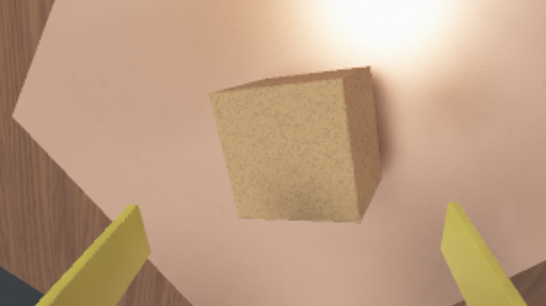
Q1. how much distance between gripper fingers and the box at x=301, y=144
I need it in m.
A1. 0.074 m

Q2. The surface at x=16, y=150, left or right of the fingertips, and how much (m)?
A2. 0.336 m to the left

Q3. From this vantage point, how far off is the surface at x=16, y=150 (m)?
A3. 0.394 m

